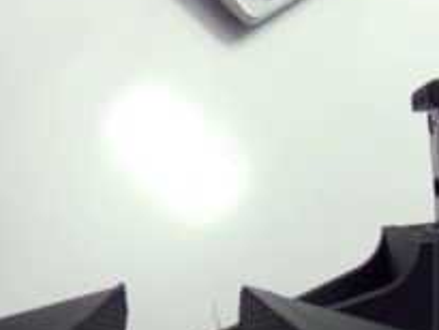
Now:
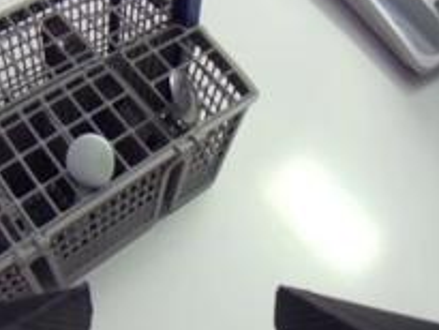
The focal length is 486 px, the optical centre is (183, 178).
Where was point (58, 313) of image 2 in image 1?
on the gripper
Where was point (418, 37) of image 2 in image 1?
out of view
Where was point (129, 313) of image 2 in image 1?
out of view
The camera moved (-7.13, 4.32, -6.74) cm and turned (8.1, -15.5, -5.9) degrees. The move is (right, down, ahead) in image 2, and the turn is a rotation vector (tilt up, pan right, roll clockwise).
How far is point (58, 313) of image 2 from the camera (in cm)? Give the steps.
In image 1: it moves with the camera, so can't triangulate
Depth by eye ≈ 8.7 cm
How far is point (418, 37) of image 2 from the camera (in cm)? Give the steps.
In image 1: out of view, so can't triangulate
Depth by eye ≈ 50.9 cm
